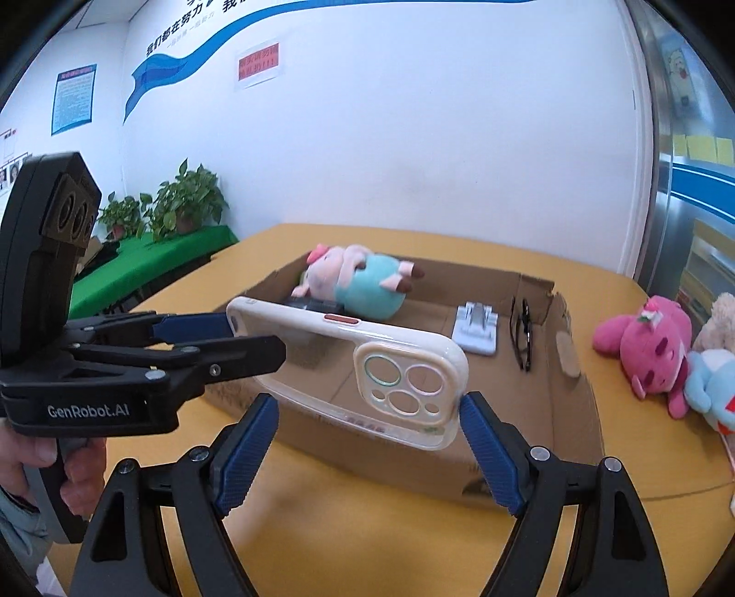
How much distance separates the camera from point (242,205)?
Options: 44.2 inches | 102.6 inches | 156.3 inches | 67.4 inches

44.2 inches

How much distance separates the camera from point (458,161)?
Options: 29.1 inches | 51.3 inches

29.1 inches

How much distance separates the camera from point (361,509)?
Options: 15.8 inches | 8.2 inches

8.2 inches

